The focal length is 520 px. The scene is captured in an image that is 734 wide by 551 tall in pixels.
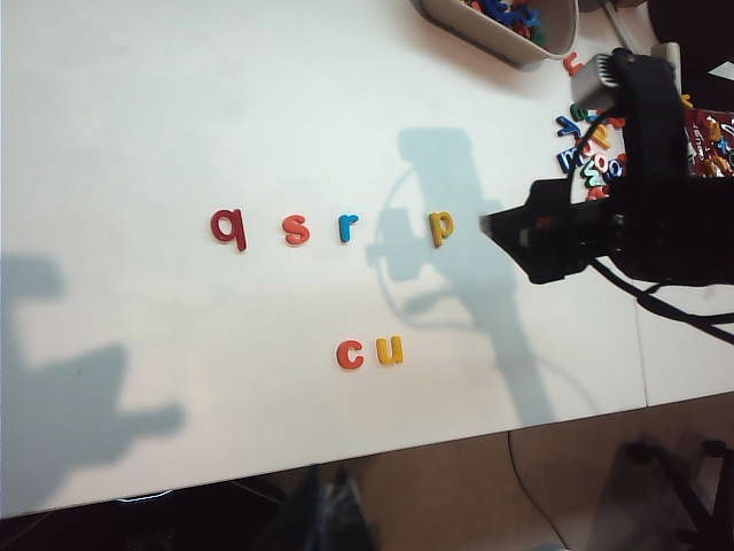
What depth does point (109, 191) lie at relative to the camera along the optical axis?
36.3cm

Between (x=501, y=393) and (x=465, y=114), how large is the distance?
280mm

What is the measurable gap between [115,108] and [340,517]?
3.372 feet

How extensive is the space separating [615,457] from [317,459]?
1445 millimetres

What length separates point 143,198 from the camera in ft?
1.224

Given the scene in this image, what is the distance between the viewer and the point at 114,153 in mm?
368

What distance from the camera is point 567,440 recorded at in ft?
4.890

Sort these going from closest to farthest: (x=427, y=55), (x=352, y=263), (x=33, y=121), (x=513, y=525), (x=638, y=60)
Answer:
1. (x=638, y=60)
2. (x=33, y=121)
3. (x=352, y=263)
4. (x=427, y=55)
5. (x=513, y=525)

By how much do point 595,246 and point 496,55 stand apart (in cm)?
34.6

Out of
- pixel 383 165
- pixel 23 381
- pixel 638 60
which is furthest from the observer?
pixel 383 165

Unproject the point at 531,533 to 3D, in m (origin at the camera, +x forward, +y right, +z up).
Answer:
(1.385, 0.409, -0.678)

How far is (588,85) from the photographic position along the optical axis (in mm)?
280

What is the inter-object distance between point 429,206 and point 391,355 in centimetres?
14.7

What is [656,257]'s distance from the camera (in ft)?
0.903

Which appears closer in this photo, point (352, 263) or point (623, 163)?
point (352, 263)

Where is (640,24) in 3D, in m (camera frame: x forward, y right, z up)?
(0.706, 0.356, 0.341)

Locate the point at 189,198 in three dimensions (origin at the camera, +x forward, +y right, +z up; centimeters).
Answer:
(38.8, -13.9, 5.9)

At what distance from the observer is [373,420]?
432 millimetres

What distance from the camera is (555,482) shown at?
4.752ft

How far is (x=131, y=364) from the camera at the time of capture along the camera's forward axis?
354 millimetres

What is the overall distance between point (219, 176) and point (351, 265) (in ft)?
0.419

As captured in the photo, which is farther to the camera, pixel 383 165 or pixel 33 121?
pixel 383 165

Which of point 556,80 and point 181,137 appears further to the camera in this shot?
point 556,80
